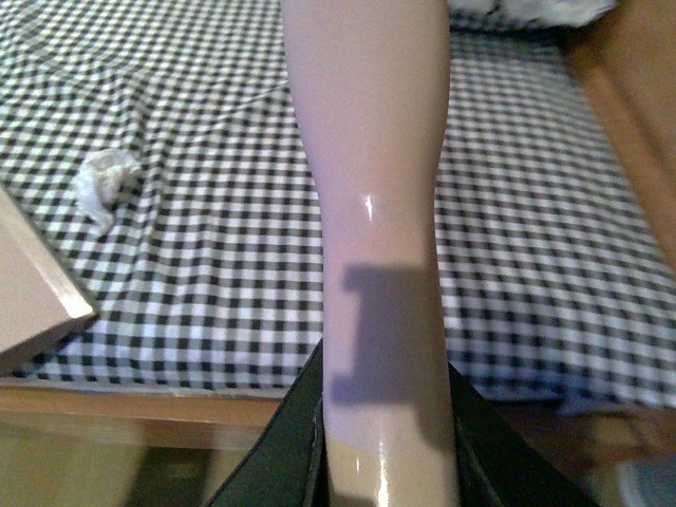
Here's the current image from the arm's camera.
Prompt: Distance of the spot at pixel [59, 191] from the lens? Roughly is fine. Answer in a sentence.
Response: The distance between the lens and the spot at pixel [59, 191] is 17 in.

Prompt: distance camera the spot at pixel [387, 299]
Roughly is fine. Answer in a sentence.
Response: Looking through the camera, the spot at pixel [387, 299] is about 3 in away.

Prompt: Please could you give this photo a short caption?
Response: Long pale object above a checkered cloth

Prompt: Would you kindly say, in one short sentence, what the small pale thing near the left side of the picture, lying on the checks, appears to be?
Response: It appears to be a small crumpled white scrap, perhaps tissue or plastic.

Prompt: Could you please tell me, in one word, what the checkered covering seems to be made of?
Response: Fabric

Prompt: Now determine: the spot at [370, 157] or the spot at pixel [593, 313], which is farther from the camera? Answer in a sentence.
Response: Comparing how far the spot at [370, 157] and the spot at pixel [593, 313] are from the camera, the farther is the spot at pixel [593, 313].

Prompt: Compute the depth of the spot at pixel [303, 19] in camera coordinates. Roughly is fine. Answer in a sentence.
Response: The photo places the spot at pixel [303, 19] at a depth of 4 in.

